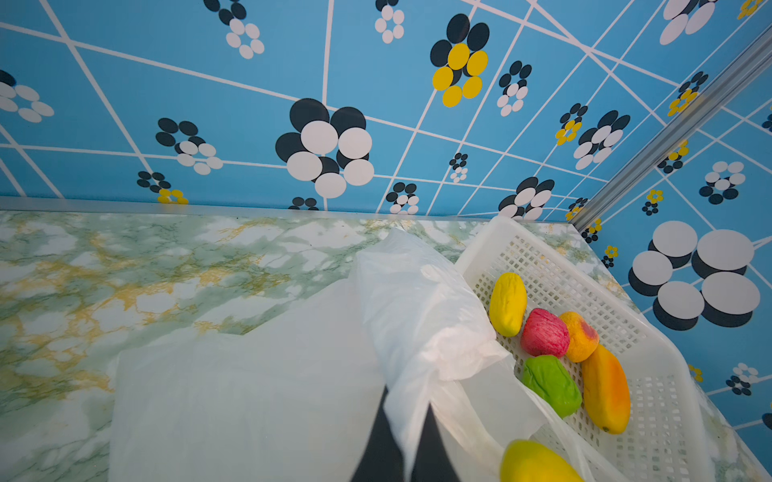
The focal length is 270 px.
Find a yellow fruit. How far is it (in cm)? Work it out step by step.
Position in the image: (508, 298)
Opposite edges: (504, 335), (512, 273)
Span in pixels = √((512 − 504)² + (335 − 273)²) = 63 px
Physical span ≈ 10.2 cm
Depth = focal length × physical span ÷ span in pixels = 270 × 10.2 ÷ 63 = 43.7 cm
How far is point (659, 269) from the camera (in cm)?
64.6
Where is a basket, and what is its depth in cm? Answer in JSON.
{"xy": [660, 450], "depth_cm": 34.4}
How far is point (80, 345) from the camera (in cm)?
27.7
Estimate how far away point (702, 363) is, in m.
0.575
